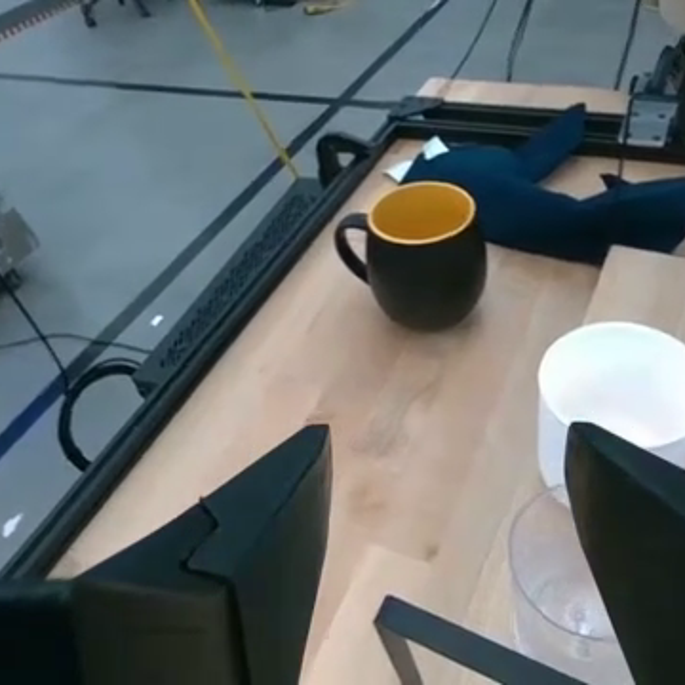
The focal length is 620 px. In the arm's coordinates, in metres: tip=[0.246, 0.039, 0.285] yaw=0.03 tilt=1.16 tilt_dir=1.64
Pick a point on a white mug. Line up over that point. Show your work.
White mug: at (625, 411)
Going straight down, the gripper lands: below the image
Gap right in the image ≈ 0.095 m
Gap up in the image ≈ 0.145 m
Image right, in the arm's axes = (cos(yaw), sin(yaw)) = (cos(0.03), sin(0.03)) = (1.000, 0.030)
Image up, in the arm's axes = (-sin(yaw), cos(yaw)) = (-0.030, 1.000)
Move = gap right * image right + gap up * image up = 0.095 * (1.000, 0.030) + 0.145 * (-0.030, 1.000) = (0.091, 0.148) m
New position = tip + move = (0.246, 0.039) + (0.091, 0.148) = (0.337, 0.187) m
Distance to move = sqrt(0.091^2 + 0.148^2) = 0.174 m
Lined up before the move (within 0.02 m)? 0.174 >= 0.02, so no
